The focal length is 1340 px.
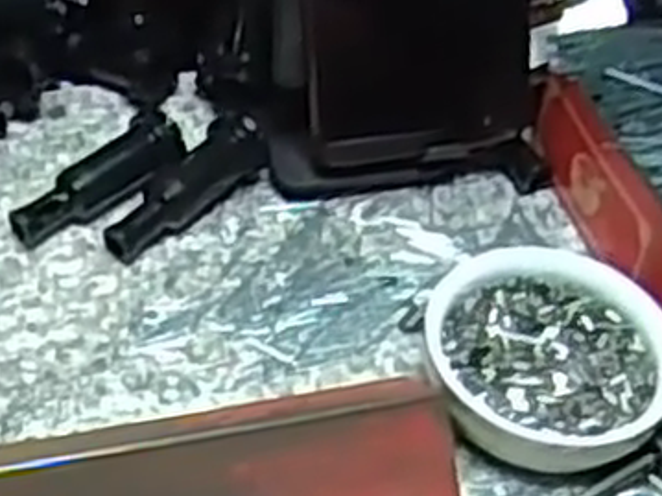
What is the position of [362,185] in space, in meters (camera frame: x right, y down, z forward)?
(0.011, -0.023, 0.484)

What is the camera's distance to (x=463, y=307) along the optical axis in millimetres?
432

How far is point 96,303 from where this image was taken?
437 millimetres

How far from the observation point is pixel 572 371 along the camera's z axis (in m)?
0.421

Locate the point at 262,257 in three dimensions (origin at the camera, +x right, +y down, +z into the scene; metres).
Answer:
(-0.024, 0.003, 0.459)

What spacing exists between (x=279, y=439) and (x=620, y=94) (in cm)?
17.9

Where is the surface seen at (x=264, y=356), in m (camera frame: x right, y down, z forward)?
(-0.022, 0.034, 0.429)

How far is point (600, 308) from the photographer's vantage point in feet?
1.423

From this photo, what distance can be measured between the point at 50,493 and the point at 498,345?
0.147m

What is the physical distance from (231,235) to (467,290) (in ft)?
0.280

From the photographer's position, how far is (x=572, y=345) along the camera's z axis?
42.9cm

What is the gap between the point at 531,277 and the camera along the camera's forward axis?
43.9cm

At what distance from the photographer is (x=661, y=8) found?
0.528 m

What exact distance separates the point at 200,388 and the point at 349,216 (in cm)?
9.3

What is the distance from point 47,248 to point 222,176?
0.068 m

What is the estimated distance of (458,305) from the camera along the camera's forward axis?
431 millimetres

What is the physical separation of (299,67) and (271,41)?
1.5 centimetres

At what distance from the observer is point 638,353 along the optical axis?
1.383 feet
